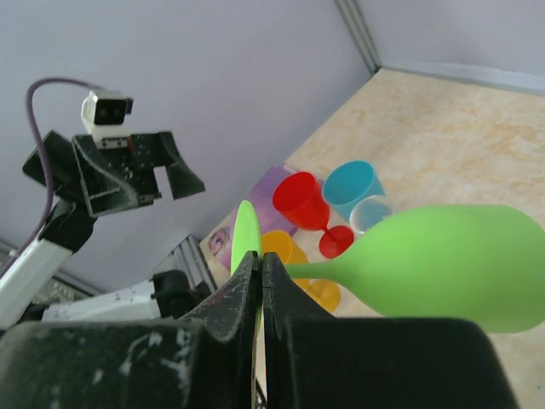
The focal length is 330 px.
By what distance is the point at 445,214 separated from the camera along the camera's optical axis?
0.605 ft

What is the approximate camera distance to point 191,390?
3.0 cm

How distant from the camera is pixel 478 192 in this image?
54.3 cm

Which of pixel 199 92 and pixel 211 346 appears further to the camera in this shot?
pixel 199 92

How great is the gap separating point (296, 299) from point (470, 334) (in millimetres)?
57

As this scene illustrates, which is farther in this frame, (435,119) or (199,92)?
(199,92)

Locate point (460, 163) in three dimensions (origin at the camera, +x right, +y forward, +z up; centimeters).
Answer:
(33.8, 59.6, 7.9)

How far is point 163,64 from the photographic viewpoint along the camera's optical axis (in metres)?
0.76

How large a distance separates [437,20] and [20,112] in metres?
0.90

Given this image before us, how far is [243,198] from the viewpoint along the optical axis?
3.303 feet

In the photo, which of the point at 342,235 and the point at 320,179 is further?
the point at 320,179

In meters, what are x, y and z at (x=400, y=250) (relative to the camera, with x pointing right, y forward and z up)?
(0.067, 0.173, -0.022)

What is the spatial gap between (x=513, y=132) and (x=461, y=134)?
0.08 metres

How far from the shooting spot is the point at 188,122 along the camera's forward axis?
2.770 ft

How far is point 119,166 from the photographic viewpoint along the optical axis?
0.45m

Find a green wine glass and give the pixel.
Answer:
[460, 264]

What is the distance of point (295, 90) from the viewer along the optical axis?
3.026 feet

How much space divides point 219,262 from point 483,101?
669 millimetres
